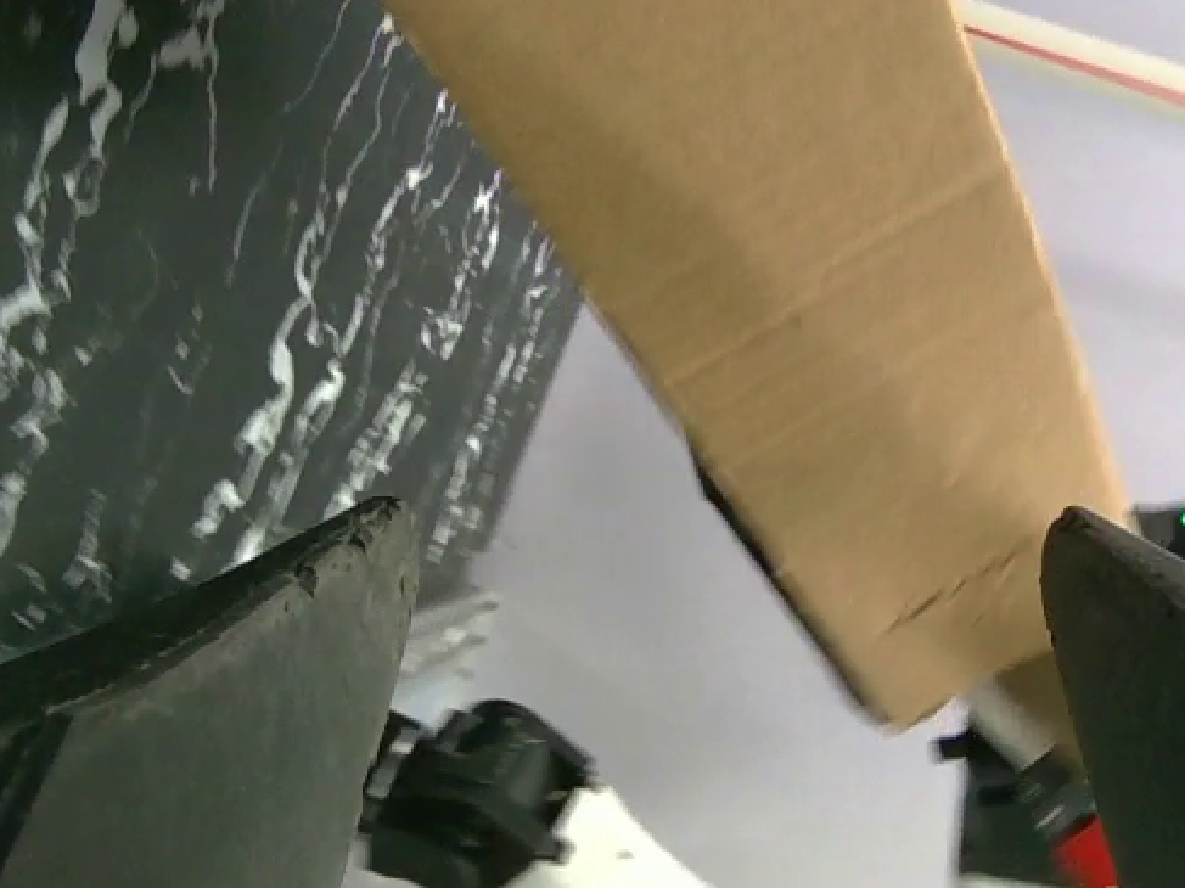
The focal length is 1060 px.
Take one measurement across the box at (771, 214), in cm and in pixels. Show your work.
Real size ≈ 6.2 cm
Opposite edges: (612, 324), (977, 74)
Size in the image = √((977 - 612)² + (324 - 74)²) = 442 px
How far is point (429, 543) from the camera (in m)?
0.662
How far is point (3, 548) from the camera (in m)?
0.303
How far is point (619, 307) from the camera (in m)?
0.150
